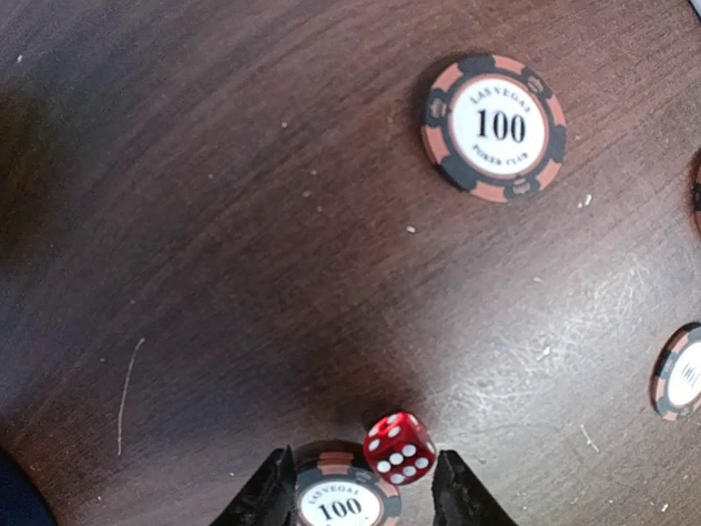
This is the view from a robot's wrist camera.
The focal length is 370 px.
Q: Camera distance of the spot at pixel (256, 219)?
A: 99 mm
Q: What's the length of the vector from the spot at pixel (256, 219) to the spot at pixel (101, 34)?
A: 89 mm
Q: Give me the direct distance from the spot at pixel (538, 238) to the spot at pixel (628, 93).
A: 60 mm
